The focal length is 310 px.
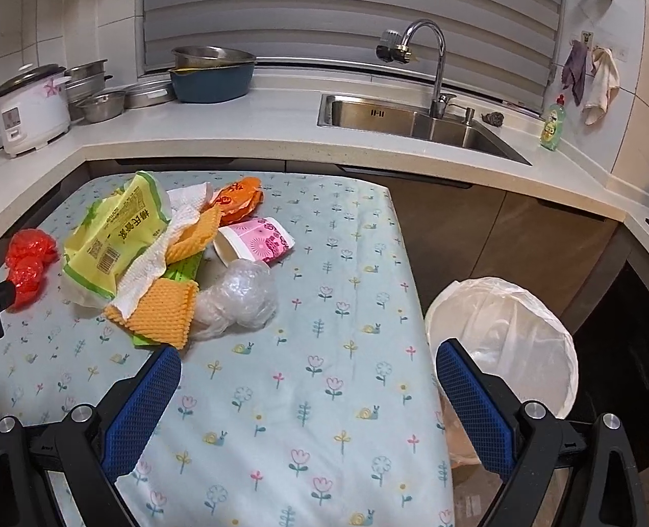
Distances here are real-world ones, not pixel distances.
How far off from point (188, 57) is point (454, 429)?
40.75 inches

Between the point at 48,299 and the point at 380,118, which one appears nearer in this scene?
the point at 48,299

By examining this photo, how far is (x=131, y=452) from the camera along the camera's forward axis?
6.5 centimetres

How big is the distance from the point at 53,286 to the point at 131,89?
2.712 feet

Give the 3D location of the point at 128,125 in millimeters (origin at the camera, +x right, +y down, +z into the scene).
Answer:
(-505, -358, 651)

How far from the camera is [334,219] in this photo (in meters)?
0.488

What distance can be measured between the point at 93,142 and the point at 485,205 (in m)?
0.938

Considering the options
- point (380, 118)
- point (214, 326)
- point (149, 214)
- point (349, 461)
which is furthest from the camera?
point (380, 118)

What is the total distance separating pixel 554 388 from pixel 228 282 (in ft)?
1.489

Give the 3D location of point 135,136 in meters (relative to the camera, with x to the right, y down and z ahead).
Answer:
(-0.424, -0.287, 0.583)

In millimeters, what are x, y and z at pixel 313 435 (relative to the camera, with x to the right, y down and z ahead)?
(-8, 145, 238)

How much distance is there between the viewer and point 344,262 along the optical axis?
1.350 feet

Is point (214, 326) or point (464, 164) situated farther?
point (464, 164)

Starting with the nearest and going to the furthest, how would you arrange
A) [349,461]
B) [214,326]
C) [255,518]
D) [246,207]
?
[255,518] → [349,461] → [214,326] → [246,207]

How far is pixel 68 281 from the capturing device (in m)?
0.255

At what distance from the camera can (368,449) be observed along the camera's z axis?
9.10 inches

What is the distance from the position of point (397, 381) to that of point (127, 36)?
1.389 meters

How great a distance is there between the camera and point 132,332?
294mm

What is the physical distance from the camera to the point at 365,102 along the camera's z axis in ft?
3.154

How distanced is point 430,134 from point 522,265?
524mm

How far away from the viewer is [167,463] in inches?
7.82

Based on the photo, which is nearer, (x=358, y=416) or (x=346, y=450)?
(x=346, y=450)

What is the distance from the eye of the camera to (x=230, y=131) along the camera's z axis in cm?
60.2
